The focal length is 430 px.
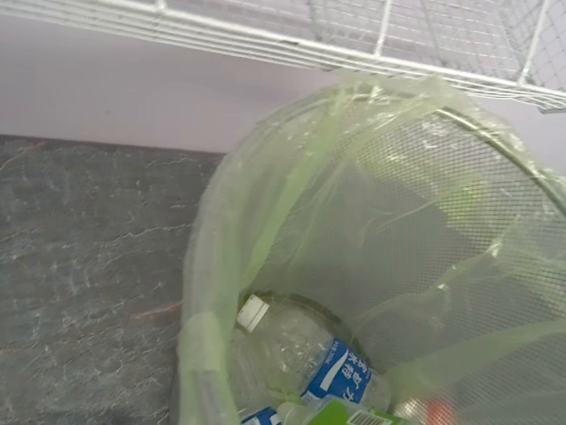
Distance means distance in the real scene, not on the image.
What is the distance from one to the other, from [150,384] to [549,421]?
325 mm

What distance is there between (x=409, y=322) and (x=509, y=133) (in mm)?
189

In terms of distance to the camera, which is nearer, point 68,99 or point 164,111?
point 68,99

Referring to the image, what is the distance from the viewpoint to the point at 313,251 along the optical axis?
15.98 inches

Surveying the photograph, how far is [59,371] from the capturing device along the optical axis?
390 millimetres

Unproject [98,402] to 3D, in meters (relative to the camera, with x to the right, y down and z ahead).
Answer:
(-0.163, 0.157, 0.389)

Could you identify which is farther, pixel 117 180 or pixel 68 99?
pixel 117 180

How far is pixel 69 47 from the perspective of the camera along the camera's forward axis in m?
0.410

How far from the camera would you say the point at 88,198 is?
1.561 feet

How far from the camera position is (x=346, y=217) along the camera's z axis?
0.360m

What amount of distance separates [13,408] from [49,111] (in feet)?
0.899

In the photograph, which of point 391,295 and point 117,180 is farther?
point 117,180

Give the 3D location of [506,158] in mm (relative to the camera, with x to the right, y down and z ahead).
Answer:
(147, -33, 283)

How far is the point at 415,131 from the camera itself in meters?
0.285

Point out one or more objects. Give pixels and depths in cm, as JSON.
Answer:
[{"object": "blue label", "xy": [330, 367], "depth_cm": 41.3}]

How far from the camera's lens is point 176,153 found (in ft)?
1.765

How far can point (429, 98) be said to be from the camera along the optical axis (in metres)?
0.268

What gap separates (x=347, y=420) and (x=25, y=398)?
27.2 centimetres
